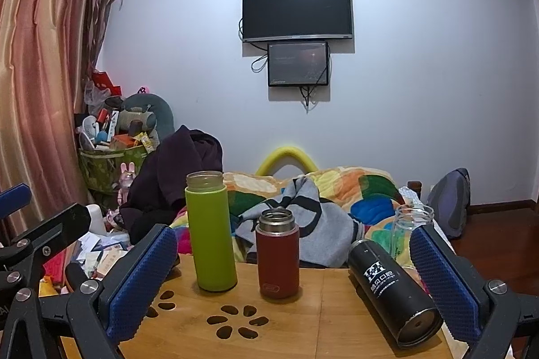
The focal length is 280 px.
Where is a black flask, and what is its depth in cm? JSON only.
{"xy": [394, 293], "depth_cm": 28.0}
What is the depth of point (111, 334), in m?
0.057
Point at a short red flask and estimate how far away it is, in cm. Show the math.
Location: (278, 254)
Endpoints: (256, 254), (299, 253)
Size in pixels = √((299 - 256)² + (254 - 253)²) = 43 px
Real size ≈ 5.9 cm
Depth = focal length · real size / size in pixels = 280 · 5.9 / 43 = 38.4 cm
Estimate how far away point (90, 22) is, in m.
1.659
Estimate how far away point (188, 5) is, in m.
1.810
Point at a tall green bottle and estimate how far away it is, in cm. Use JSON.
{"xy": [211, 231], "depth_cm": 36.6}
